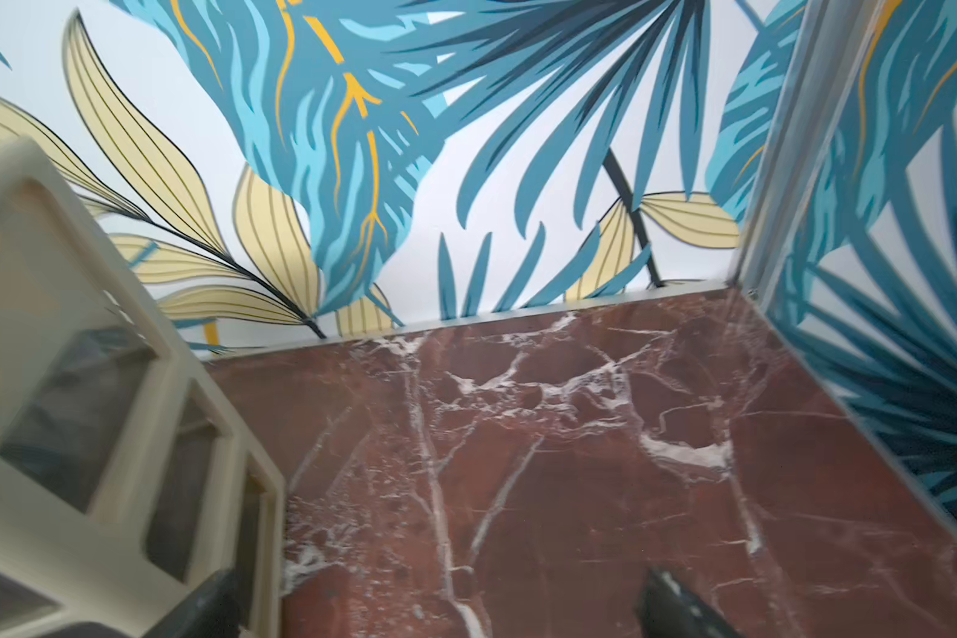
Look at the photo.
> How far must you still advance to be level with the beige organizer near (6, 311)? Reply in plain English.
About 9.0cm along the axis.
> Gripper needs to face the beige organizer near (6, 311). What's the shift across and up/down? Reply in plain English.
The offset is 17.5cm left and 3.0cm up.
